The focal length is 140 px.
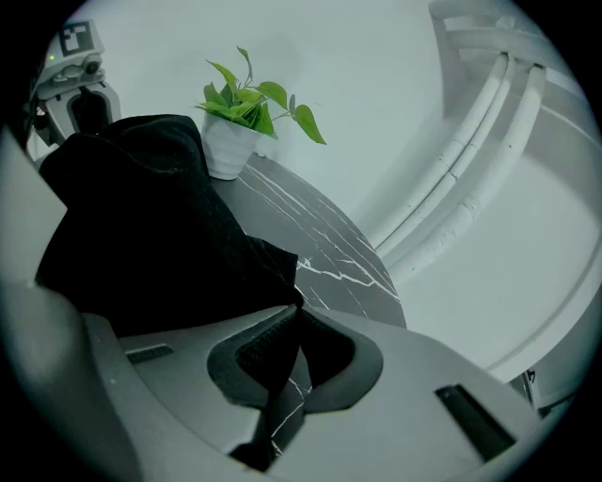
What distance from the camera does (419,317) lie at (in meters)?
0.481

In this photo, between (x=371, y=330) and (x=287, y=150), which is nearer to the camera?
(x=371, y=330)

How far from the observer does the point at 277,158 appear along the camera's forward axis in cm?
54.7

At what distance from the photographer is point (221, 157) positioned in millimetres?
193

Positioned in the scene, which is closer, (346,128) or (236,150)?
(236,150)

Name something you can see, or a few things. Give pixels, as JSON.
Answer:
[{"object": "black bag", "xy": [141, 226]}]

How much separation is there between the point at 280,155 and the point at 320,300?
58.1 cm

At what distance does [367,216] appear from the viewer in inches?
33.45

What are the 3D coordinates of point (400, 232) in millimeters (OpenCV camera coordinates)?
(395, -25, 499)

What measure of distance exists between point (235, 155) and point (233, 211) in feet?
0.328

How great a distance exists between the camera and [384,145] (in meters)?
0.578

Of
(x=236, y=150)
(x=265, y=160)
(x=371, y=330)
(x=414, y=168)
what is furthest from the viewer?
(x=414, y=168)

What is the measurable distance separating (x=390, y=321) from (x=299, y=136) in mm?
650

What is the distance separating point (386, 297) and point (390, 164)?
747 mm

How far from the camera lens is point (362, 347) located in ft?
0.179

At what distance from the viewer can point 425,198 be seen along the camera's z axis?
0.429 meters

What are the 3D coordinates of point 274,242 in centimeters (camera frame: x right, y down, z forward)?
(-3.5, 0.5, 18.3)

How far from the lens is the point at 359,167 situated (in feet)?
2.106
